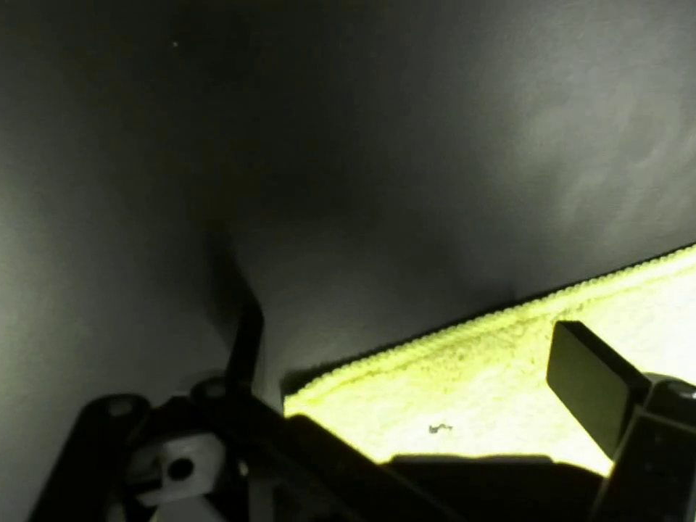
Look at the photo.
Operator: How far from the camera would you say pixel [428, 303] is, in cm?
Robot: 16.8
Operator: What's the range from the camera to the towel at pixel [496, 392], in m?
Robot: 0.182
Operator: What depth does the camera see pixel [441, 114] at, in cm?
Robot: 14.5
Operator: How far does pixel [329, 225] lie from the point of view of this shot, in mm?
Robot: 150
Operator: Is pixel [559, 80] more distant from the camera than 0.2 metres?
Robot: No
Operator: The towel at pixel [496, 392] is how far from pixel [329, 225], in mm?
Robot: 83
